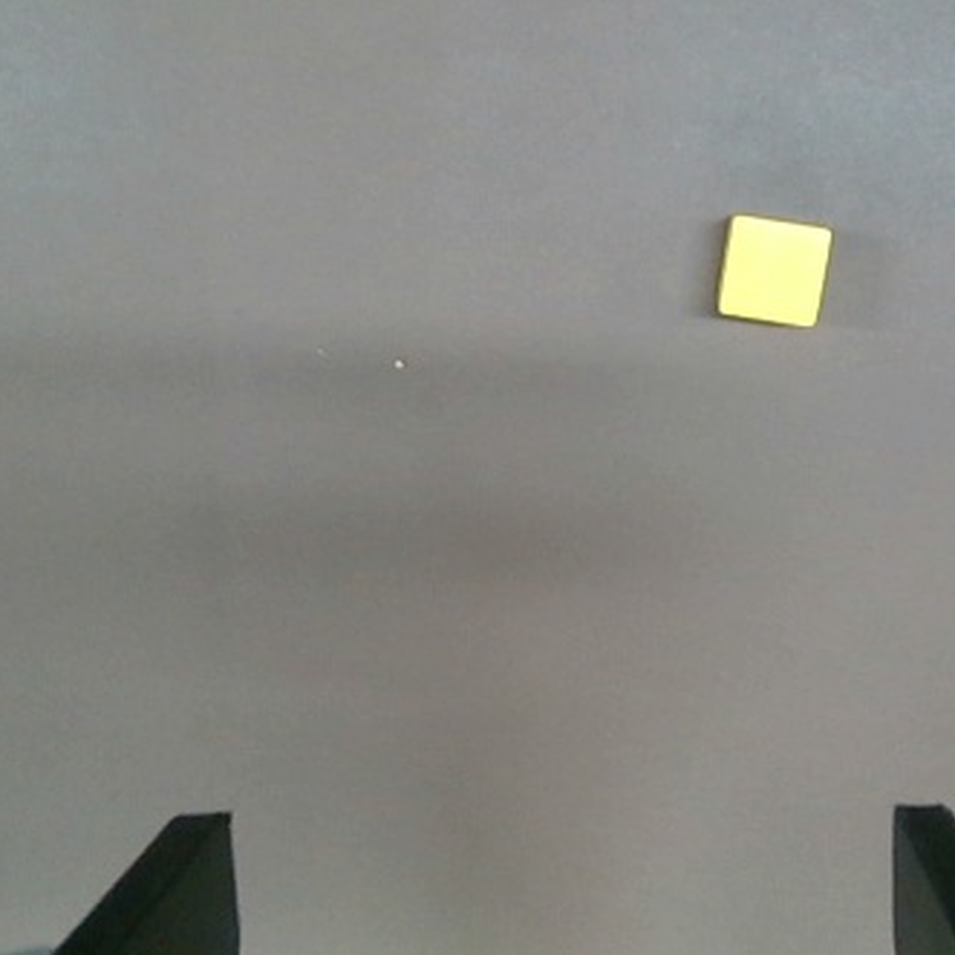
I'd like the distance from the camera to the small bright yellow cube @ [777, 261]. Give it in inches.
22.1 inches, roughly.
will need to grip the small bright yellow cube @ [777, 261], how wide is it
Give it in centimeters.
About 4.9 centimeters across.
